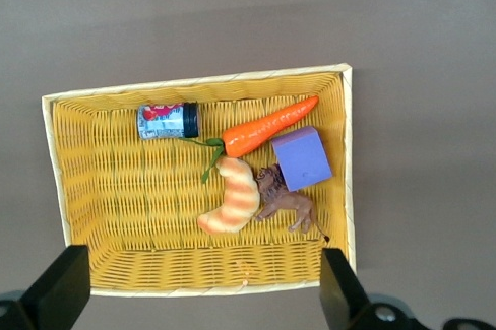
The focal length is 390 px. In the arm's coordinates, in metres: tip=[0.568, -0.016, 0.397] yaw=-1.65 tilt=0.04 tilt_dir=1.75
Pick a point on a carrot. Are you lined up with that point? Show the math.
Carrot: pixel (243, 137)
Spot straight below the gripper: (236, 120)
Gap right in the image ≈ 0.009 m
Gap up in the image ≈ -0.018 m
Image right, in the arm's axes = (cos(yaw), sin(yaw)) = (cos(-1.65), sin(-1.65)) = (-0.079, -0.997)
Image up, in the arm's axes = (-sin(yaw), cos(yaw)) = (0.997, -0.079)
Move = gap right * image right + gap up * image up = 0.009 * (-0.079, -0.997) + (-0.018) * (0.997, -0.079) = (-0.019, -0.008) m
Goal = tip + move = (0.568, -0.016) + (-0.019, -0.008) = (0.549, -0.024) m
Length of the move = sqrt((-0.019)^2 + (-0.008)^2) = 0.021 m
Lined up (within 0.02 m)? 0.021 >= 0.02, so no
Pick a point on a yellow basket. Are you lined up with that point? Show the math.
Yellow basket: pixel (134, 197)
Spot straight below the gripper: (236, 120)
Gap right in the image ≈ -0.151 m
Gap up in the image ≈ -0.112 m
Image right, in the arm's axes = (cos(yaw), sin(yaw)) = (cos(-1.65), sin(-1.65)) = (-0.079, -0.997)
Image up, in the arm's axes = (-sin(yaw), cos(yaw)) = (0.997, -0.079)
Move = gap right * image right + gap up * image up = -0.151 * (-0.079, -0.997) + (-0.112) * (0.997, -0.079) = (-0.100, 0.159) m
Goal = tip + move = (0.568, -0.016) + (-0.100, 0.159) = (0.468, 0.143) m
Length of the move = sqrt((-0.100)^2 + 0.159^2) = 0.188 m
Lined up (within 0.02 m)? 0.188 >= 0.02, so no
